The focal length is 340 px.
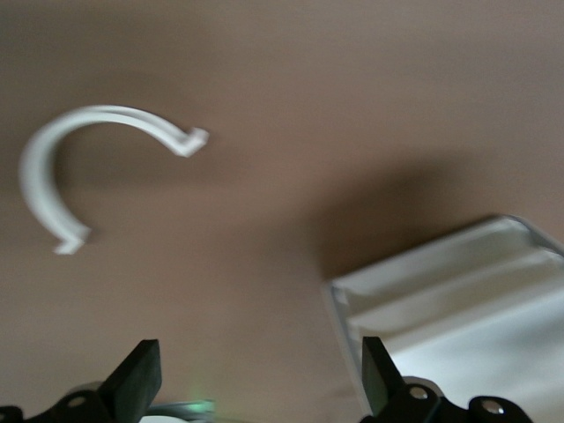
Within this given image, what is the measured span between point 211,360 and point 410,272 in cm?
32.7

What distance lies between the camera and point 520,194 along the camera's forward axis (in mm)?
448

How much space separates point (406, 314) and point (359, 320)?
2.30 inches

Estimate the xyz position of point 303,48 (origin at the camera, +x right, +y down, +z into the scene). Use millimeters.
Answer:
(17, -151, 306)

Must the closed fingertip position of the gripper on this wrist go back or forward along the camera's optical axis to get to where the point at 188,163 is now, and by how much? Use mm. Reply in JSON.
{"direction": "forward", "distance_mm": 183}

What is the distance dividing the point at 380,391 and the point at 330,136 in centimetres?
27.8

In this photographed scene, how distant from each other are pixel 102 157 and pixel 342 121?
240 millimetres

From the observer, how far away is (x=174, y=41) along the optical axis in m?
0.286

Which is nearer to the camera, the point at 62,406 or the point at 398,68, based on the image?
the point at 62,406

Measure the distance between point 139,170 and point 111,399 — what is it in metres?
0.269

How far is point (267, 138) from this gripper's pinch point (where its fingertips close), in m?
0.231

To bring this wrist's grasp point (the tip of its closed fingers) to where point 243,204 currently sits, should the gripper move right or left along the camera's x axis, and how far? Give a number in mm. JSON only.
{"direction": "left", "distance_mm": 36}

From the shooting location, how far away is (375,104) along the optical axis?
0.347 m

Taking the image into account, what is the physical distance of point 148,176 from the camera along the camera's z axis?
0.348 m

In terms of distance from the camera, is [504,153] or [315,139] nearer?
[315,139]

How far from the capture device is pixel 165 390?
0.549 meters

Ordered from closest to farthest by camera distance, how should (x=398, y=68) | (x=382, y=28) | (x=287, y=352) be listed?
(x=382, y=28) < (x=398, y=68) < (x=287, y=352)

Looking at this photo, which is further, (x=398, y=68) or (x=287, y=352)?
(x=287, y=352)

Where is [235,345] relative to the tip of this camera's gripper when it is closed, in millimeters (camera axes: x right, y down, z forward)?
(-64, 136, 354)

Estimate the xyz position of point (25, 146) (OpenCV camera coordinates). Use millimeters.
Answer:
(-239, -63, 311)

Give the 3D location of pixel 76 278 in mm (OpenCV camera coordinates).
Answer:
(-247, 75, 402)

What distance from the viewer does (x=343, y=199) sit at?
40.4cm

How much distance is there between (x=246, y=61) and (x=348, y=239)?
24.6 cm

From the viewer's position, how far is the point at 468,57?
1.102 feet

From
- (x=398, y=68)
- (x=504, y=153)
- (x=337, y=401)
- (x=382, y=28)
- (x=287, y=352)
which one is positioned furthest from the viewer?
(x=337, y=401)

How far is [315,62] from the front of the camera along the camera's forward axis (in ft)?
1.030

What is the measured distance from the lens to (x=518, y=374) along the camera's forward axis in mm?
348
